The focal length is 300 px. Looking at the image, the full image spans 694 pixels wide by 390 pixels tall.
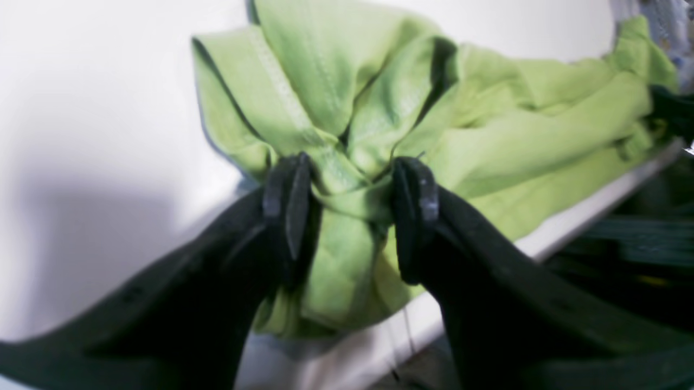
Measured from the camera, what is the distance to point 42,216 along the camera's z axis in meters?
0.089

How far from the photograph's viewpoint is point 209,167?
110 millimetres

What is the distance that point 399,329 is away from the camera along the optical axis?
0.155 metres

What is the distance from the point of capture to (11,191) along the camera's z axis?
3.35 inches

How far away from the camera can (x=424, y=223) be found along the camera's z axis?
0.259 ft

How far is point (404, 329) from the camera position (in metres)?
0.157

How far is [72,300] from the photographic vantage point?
0.304 ft

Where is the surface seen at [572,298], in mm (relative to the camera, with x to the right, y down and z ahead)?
(41, 19, 54)

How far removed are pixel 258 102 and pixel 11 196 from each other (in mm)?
78

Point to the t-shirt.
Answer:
[488, 146]

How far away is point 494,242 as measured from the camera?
0.227 ft

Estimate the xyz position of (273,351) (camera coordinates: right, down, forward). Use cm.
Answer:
(-3.3, 6.5, 12.4)
